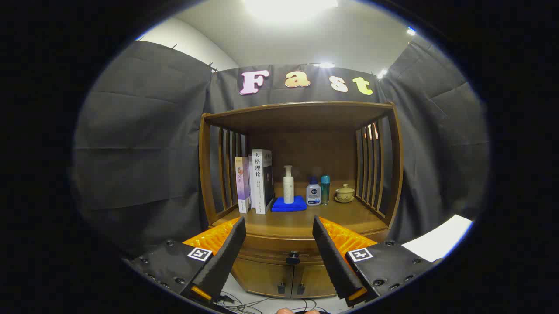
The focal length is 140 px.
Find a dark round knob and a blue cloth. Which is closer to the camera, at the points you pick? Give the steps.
Dark round knob: at (294, 253), depth ≈ 30.8 cm
Blue cloth: at (280, 206), depth ≈ 51.7 cm
Compare the depths: 30.8 < 51.7
Closer: dark round knob
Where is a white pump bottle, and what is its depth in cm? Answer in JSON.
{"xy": [288, 179], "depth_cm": 57.3}
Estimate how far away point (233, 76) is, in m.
1.210
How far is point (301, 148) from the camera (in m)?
0.666
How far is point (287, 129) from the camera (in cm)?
61.4
